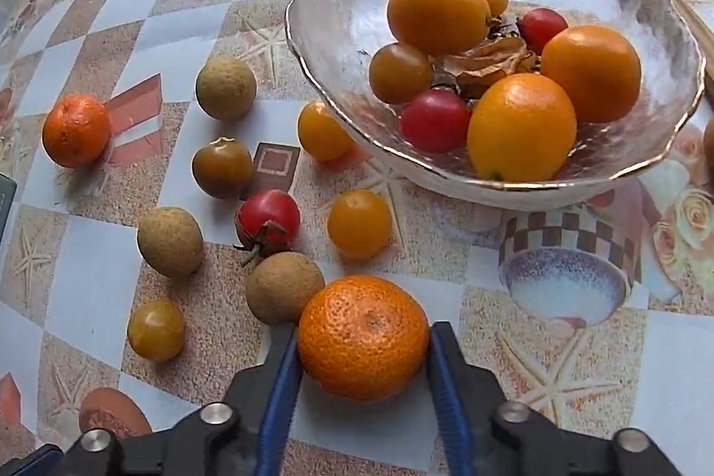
**Determine the physical width of the orange near (363, 332).**
About 3.6cm.

**Quick check: how far is the red cherry tomato near (434, 120) from the orange near (363, 332)?**
About 6.7cm.

